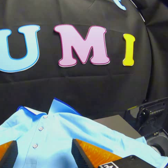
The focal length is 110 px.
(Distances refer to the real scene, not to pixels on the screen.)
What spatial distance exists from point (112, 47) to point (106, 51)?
0.227ft

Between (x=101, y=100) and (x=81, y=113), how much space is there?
18.6 cm

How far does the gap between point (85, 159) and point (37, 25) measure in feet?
2.312

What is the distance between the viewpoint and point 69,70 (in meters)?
0.689

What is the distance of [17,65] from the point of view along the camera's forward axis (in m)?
0.530

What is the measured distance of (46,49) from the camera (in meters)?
0.598

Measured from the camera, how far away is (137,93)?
99.4 cm

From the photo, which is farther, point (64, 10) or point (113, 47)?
point (113, 47)

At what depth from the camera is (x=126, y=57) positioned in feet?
2.824

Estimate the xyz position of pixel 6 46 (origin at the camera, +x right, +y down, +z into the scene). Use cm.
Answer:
(-39.1, -25.1, 47.8)

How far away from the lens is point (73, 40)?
65.9 cm

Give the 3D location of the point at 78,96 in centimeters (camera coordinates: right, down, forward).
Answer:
(-3.5, 9.6, 76.0)

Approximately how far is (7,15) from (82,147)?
0.755 m

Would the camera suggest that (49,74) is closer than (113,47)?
Yes

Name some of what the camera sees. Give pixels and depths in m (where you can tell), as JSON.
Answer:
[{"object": "blue shirt", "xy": [44, 159]}, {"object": "bench", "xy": [117, 123], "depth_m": 0.296}, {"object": "washing machine", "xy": [160, 140]}]

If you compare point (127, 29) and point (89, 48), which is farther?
point (127, 29)

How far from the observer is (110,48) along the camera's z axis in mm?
783

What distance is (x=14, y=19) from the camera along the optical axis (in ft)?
1.514
